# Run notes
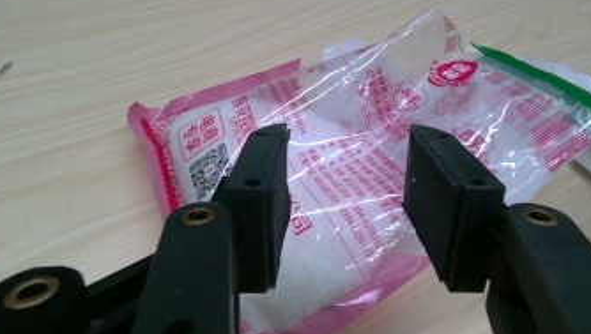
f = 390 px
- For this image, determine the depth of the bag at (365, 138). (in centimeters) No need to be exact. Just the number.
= 18
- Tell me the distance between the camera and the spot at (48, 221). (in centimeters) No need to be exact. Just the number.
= 19
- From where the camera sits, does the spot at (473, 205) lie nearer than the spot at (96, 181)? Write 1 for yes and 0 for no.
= 1
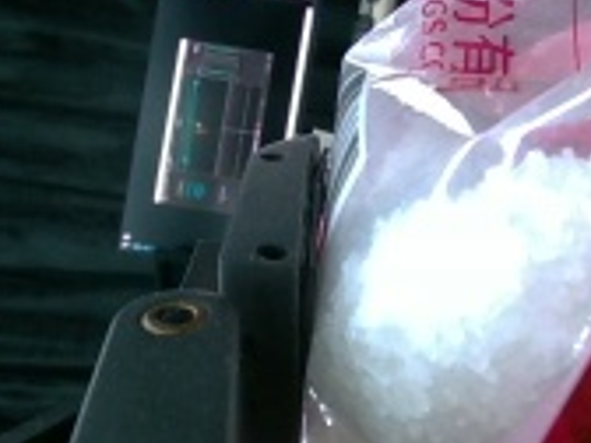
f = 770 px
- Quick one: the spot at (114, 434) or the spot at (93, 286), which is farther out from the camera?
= spot at (93, 286)
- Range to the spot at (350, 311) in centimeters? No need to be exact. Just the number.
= 8
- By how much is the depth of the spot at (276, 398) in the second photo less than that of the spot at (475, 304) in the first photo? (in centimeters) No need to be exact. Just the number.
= 8
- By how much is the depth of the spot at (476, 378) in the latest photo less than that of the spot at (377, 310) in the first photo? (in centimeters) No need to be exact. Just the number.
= 10
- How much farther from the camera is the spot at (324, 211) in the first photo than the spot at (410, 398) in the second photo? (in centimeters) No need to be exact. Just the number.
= 8
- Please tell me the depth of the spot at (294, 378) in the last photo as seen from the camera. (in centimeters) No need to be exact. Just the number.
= 8
